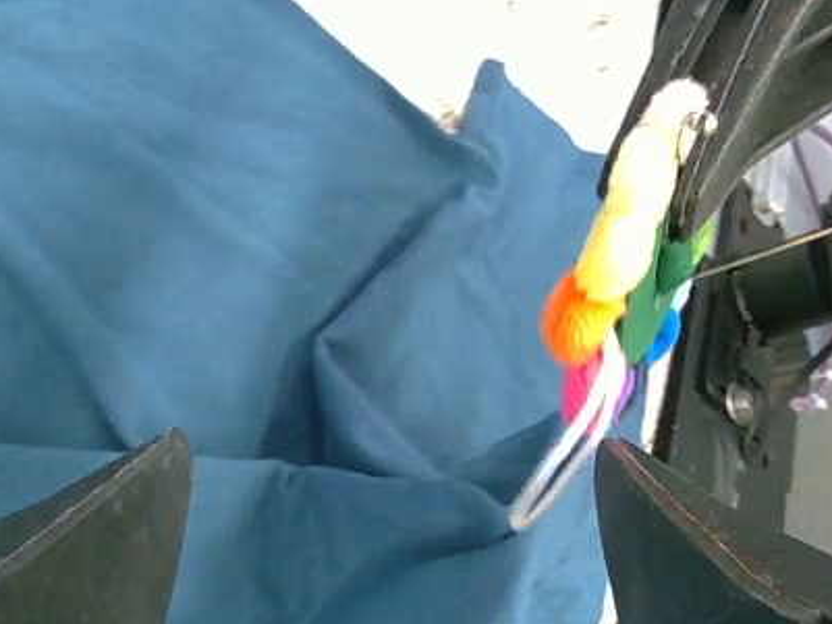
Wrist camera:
What forward distance along the tool axis separates the fingertips from the brooch at 613,272?
[A] 0.6 inches
[B] 1.2 inches
-> A
Give the lateral move that would center the gripper on the brooch at 613,272.
[A] right 1.5 inches
[B] left 1.5 inches
-> A
